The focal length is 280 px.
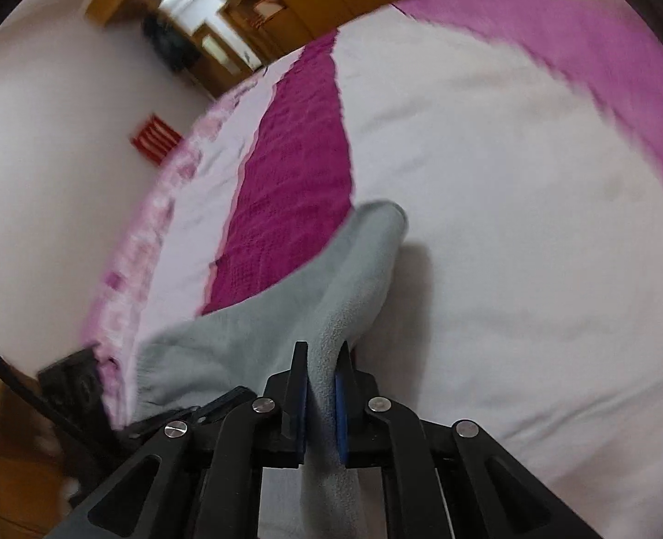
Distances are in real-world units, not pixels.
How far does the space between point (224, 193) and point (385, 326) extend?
0.354m

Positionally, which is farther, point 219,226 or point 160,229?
point 160,229

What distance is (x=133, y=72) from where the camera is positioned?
66.70 inches

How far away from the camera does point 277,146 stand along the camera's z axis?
409 mm

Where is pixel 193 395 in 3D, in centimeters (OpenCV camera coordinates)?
(-12.2, 11.2, 21.4)

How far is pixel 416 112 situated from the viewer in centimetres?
27.5

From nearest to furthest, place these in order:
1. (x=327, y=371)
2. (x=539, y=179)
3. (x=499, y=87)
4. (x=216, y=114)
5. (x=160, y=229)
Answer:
1. (x=327, y=371)
2. (x=539, y=179)
3. (x=499, y=87)
4. (x=160, y=229)
5. (x=216, y=114)

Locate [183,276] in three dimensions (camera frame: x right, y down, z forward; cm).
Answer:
(-20.3, 0.9, 35.3)

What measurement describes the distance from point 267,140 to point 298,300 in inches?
14.16

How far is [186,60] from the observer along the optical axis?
6.355 ft

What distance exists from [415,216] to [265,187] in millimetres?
219

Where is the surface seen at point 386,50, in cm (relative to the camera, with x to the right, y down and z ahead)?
(11.9, -45.3, 45.0)

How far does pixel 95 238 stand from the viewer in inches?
53.42

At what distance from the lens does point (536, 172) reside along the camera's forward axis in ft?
0.545

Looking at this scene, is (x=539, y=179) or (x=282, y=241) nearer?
(x=539, y=179)

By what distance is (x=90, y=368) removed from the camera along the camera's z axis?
14.2 cm

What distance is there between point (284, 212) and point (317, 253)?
8.5 centimetres

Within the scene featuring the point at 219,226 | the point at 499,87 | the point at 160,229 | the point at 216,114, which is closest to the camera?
the point at 499,87

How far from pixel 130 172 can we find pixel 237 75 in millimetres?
1544

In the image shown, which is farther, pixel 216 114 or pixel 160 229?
pixel 216 114

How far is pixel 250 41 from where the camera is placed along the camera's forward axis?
204.5 cm

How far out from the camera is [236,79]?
2359 millimetres

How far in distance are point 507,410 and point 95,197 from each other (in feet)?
7.151
